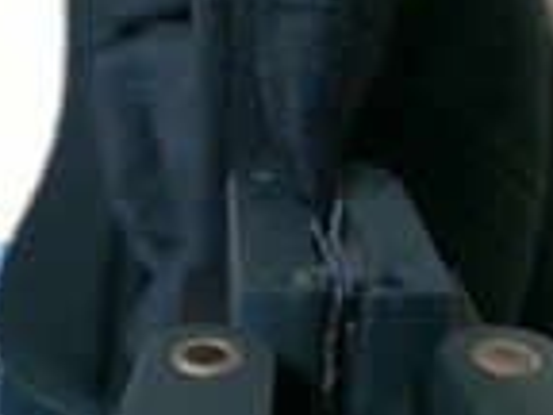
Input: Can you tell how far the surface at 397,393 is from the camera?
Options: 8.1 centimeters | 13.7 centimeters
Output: 8.1 centimeters
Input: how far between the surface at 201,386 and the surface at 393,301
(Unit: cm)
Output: 2.0 centimeters.
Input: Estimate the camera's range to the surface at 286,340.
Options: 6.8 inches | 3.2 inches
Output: 3.2 inches
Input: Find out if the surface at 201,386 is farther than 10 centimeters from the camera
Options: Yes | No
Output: No
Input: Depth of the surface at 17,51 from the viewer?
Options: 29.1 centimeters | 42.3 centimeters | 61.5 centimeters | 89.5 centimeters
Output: 42.3 centimeters
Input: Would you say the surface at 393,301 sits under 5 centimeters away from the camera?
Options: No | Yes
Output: No
